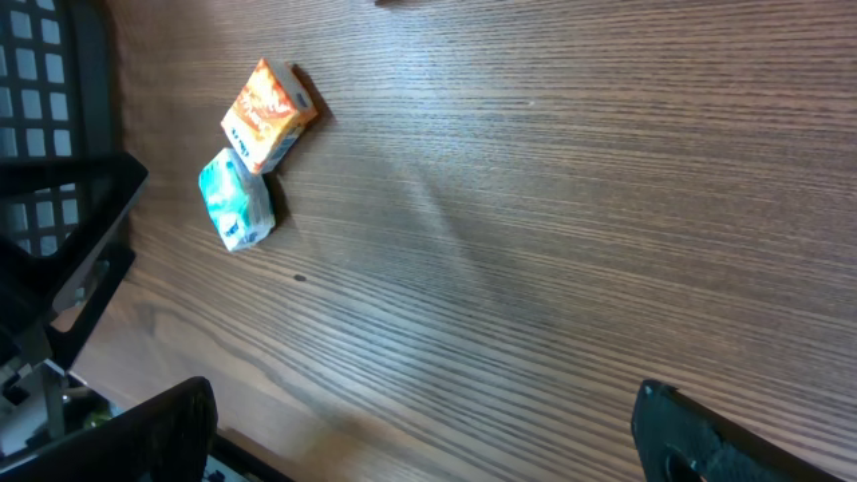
lateral correction for the orange pack = left
fingertip plane to the orange pack (m) = 0.246
